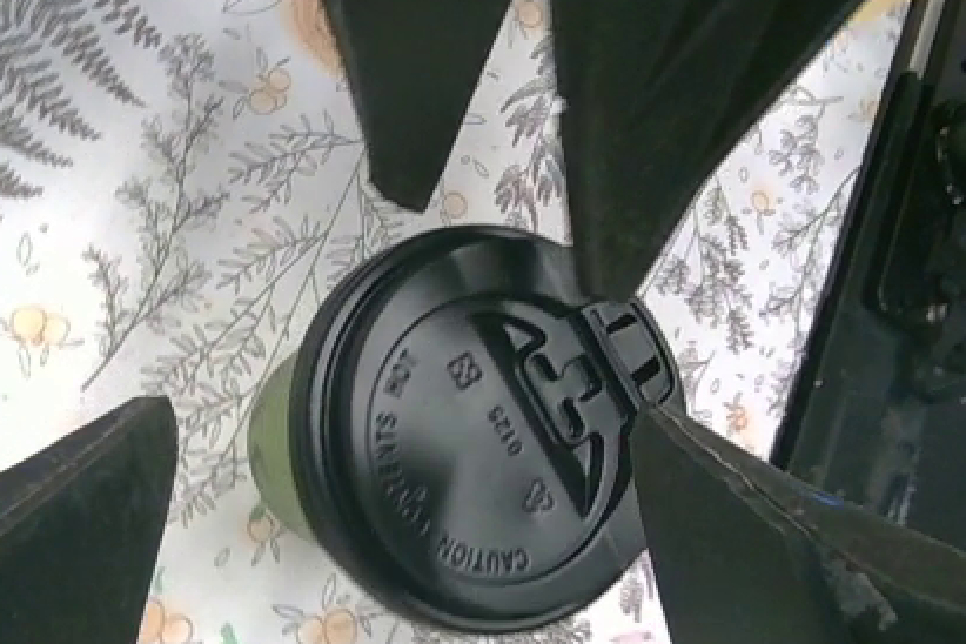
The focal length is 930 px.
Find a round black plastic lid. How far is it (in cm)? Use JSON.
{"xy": [468, 396], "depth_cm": 18.9}
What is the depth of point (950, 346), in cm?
42.5
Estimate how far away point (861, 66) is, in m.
0.44
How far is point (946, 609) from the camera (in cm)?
6.8
